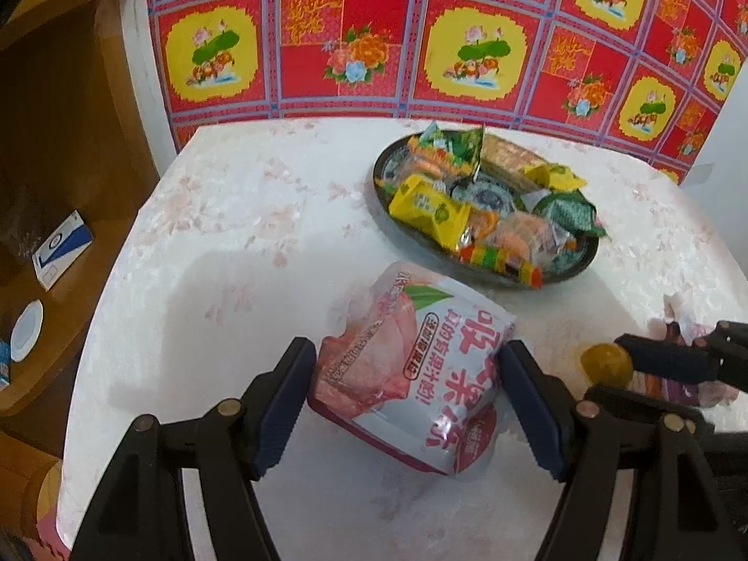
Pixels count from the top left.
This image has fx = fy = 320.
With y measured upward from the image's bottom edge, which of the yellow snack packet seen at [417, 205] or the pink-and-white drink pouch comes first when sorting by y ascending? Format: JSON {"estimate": "the pink-and-white drink pouch"}
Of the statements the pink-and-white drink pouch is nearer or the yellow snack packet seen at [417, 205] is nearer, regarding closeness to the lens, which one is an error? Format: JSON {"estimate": "the yellow snack packet is nearer"}
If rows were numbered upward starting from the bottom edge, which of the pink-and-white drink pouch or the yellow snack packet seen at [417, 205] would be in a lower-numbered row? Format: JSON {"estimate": "the pink-and-white drink pouch"}
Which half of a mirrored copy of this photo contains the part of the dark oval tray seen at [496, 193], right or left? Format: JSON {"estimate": "left"}
